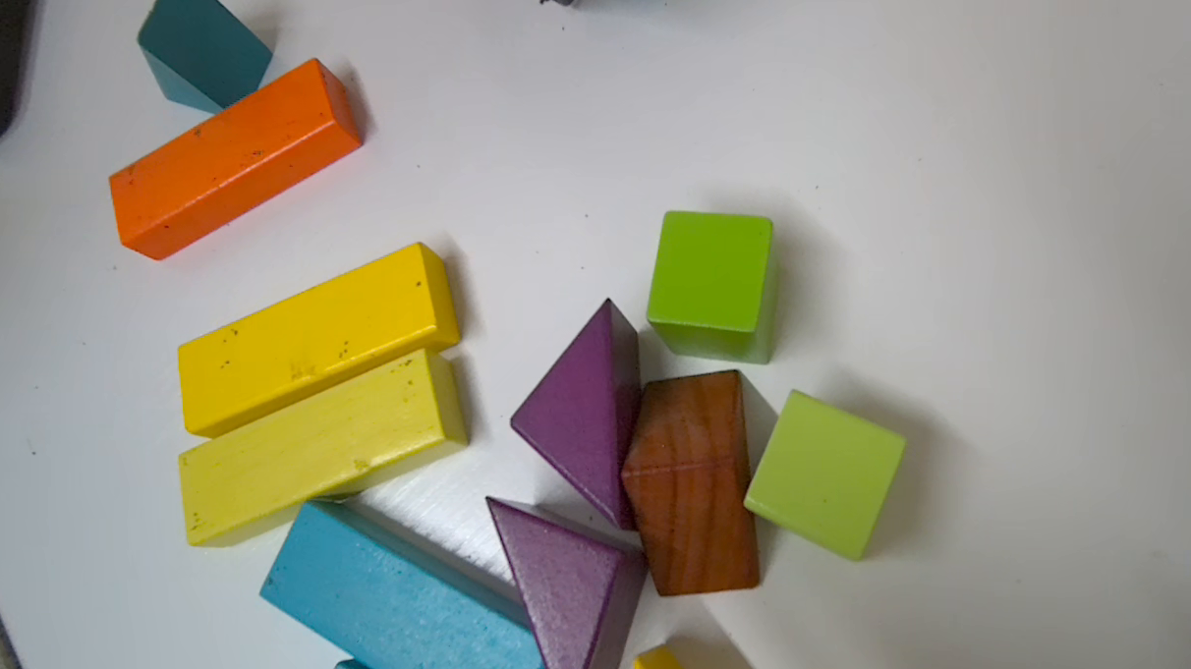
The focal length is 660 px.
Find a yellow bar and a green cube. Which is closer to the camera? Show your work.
Yellow bar: at (329, 447), depth ≈ 20.2 cm
Green cube: at (827, 468), depth ≈ 15.8 cm
Depths: 15.8 < 20.2
Closer: green cube
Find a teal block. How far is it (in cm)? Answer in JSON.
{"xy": [395, 606], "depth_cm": 18.8}
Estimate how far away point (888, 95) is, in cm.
20.6
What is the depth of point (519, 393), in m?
0.207
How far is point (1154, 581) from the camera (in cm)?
16.8
